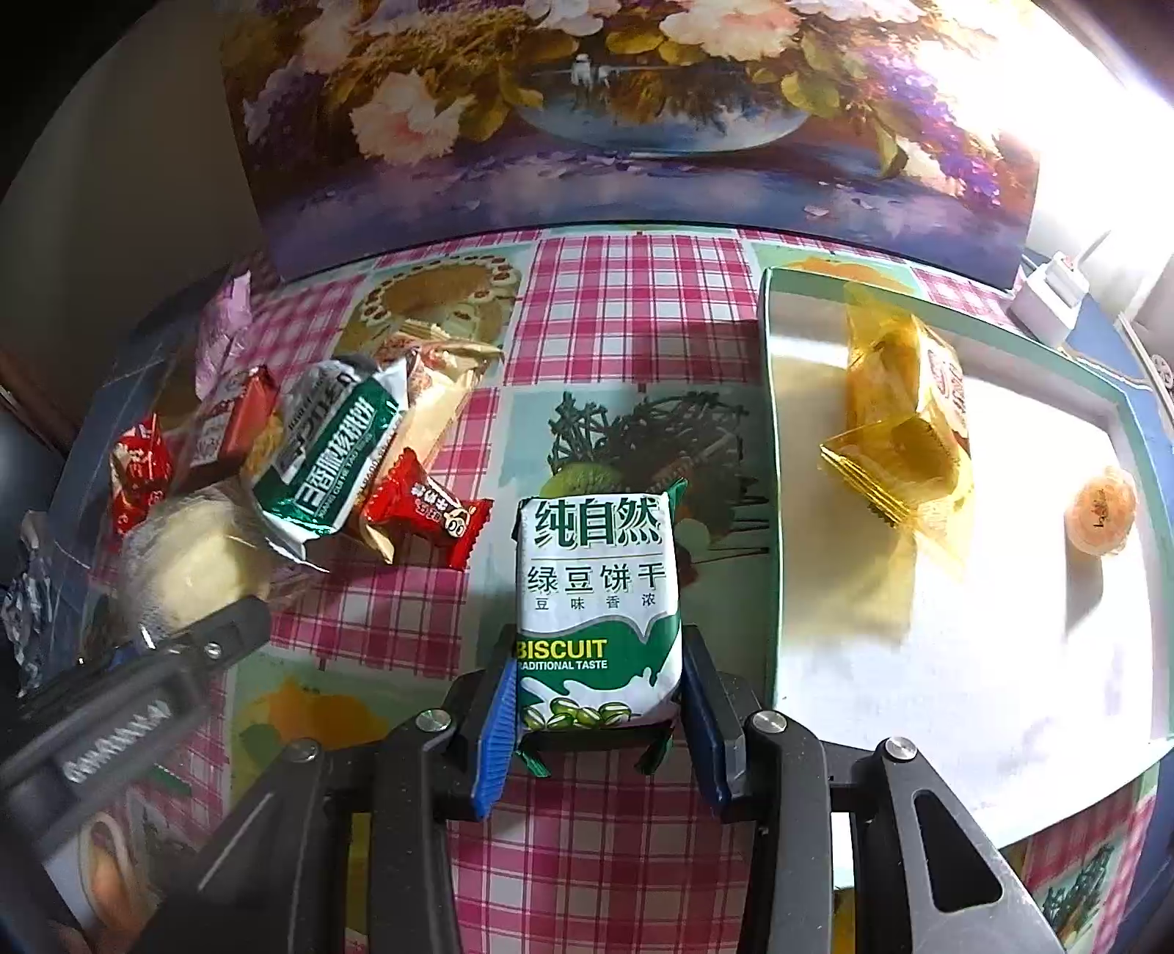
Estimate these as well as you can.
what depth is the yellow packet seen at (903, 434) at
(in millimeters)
117 mm
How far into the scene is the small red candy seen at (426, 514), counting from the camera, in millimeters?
149 mm
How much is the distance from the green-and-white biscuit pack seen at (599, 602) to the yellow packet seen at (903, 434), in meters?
0.108 m
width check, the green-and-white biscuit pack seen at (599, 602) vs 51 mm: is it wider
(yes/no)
no
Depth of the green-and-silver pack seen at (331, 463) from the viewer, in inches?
4.9 in
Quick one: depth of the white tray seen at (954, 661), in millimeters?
122 mm
